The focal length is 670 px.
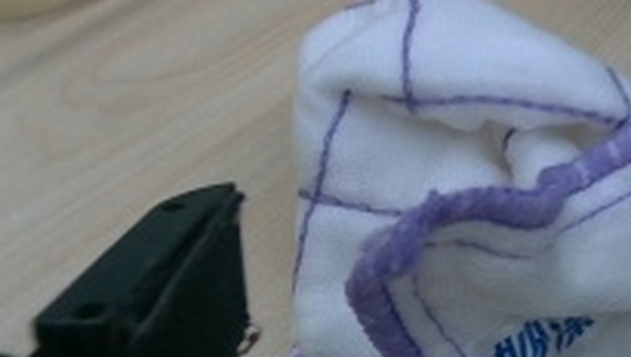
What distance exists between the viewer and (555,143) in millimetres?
122

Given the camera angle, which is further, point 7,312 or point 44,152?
point 44,152

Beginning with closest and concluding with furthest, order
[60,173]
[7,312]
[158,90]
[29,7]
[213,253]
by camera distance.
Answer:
1. [213,253]
2. [7,312]
3. [60,173]
4. [158,90]
5. [29,7]

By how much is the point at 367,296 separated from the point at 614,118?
0.061m

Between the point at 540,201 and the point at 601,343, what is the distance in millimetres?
34

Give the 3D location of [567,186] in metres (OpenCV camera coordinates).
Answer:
(0.044, 0.001, 0.110)

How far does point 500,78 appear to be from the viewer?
0.125 metres

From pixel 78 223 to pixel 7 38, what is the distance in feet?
0.276

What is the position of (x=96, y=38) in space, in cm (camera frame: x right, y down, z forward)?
(-6.9, -4.5, 23.1)

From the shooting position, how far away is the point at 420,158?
133 millimetres

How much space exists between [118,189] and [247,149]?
35 mm

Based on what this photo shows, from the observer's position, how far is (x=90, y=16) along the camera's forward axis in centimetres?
23.9

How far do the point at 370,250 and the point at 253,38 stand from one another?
14.8cm

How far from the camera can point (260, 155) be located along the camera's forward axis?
19.4cm

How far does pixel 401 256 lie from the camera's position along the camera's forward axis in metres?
0.093

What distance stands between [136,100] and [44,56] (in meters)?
0.037

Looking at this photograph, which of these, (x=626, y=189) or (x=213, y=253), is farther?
(x=626, y=189)

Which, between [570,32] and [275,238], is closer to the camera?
[275,238]

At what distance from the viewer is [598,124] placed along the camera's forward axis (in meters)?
0.121

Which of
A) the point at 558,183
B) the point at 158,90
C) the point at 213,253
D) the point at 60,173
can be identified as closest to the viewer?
the point at 213,253

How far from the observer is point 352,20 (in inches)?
6.07

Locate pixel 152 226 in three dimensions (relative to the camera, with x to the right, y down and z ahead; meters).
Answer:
(-0.020, 0.006, 0.088)

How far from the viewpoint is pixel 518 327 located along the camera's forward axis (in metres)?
0.111
